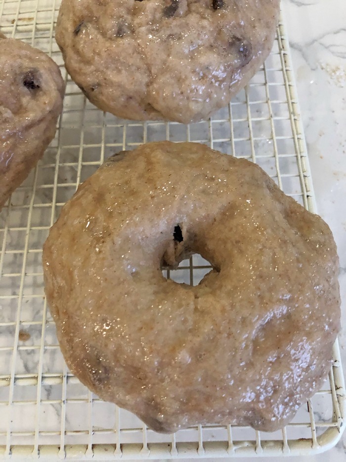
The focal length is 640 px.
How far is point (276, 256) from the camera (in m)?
0.234
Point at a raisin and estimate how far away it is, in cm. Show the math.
Location: (241, 49)
Edges: (234, 35), (247, 62)
Size in pixels = √((247 − 234)² + (62 − 35)²) = 30 px
Physical size ≈ 1.3 cm
Depth = focal length × physical size ÷ size in pixels = 640 × 1.3 ÷ 30 = 27.7 cm
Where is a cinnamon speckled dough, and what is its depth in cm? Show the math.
Location: (208, 320)
Edges: (67, 204), (322, 380)
Size in pixels = √((322 − 67)² + (380 − 204)²) = 310 px
Physical size ≈ 11.4 cm
Depth = focal length × physical size ÷ size in pixels = 640 × 11.4 ÷ 310 = 23.5 cm
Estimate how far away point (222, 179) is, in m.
0.248
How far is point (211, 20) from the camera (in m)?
0.265
